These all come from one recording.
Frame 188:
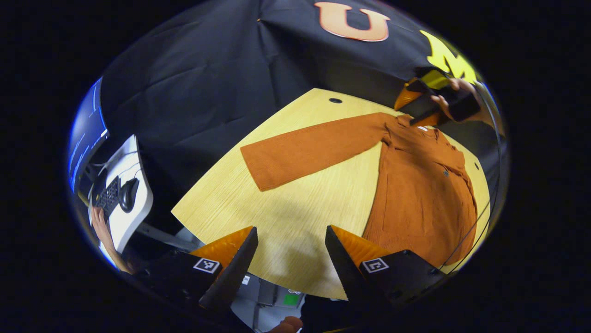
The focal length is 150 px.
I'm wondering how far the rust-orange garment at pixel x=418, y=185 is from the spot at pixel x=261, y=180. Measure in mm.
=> 319
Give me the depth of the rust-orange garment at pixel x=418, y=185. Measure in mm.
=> 230
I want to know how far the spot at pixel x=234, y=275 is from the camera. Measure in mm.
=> 65
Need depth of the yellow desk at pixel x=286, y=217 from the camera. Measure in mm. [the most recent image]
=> 206
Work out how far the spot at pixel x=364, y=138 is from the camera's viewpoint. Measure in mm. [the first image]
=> 342
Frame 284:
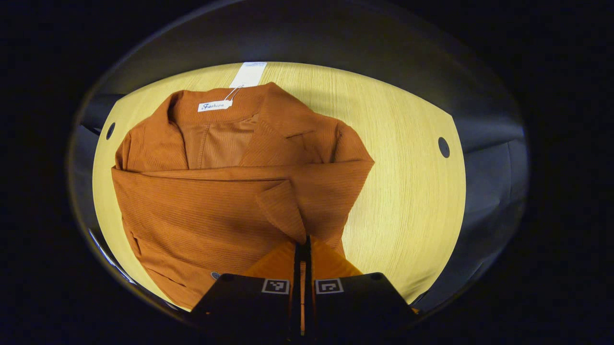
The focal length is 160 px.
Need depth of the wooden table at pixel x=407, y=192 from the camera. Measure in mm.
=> 208
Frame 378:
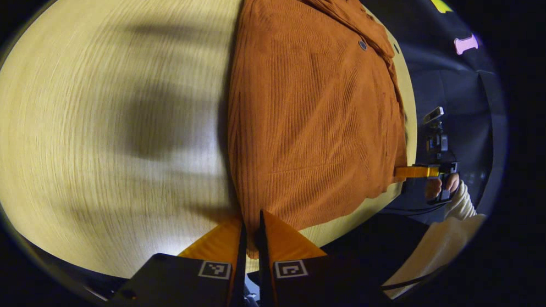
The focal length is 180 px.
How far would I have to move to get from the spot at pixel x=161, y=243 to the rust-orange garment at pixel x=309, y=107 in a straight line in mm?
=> 178
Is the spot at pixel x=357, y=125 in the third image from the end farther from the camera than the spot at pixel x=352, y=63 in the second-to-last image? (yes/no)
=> yes
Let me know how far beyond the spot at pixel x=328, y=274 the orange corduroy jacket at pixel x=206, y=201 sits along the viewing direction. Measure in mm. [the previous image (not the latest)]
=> 69
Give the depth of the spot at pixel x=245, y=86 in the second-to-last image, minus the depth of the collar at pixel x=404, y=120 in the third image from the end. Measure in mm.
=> -232
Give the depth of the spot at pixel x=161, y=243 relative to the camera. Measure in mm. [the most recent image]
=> 100
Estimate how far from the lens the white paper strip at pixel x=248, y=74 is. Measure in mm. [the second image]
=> 194
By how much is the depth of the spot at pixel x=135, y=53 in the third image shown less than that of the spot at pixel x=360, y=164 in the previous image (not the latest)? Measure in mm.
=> 87
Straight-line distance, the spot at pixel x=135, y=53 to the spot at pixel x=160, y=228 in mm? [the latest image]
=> 146
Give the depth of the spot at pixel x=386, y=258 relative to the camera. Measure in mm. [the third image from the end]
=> 62
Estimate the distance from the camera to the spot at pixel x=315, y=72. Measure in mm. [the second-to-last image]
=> 209
